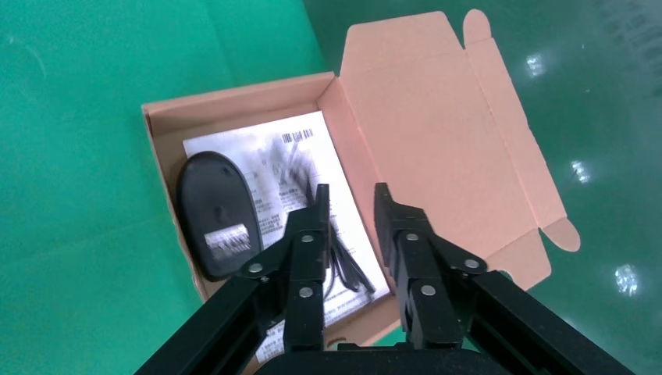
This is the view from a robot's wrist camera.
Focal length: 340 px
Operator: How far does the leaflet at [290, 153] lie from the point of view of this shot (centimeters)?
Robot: That's 35.5 cm.
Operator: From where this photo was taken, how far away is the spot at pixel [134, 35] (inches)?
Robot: Somewhere near 12.8 in.
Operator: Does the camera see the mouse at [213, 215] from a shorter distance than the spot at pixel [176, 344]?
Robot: Nope
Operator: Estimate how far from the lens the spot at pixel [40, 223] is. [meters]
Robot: I'd estimate 0.260 m.
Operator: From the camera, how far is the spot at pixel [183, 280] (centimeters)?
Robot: 29.5 cm or so.
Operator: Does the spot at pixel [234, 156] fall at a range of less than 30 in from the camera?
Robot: Yep
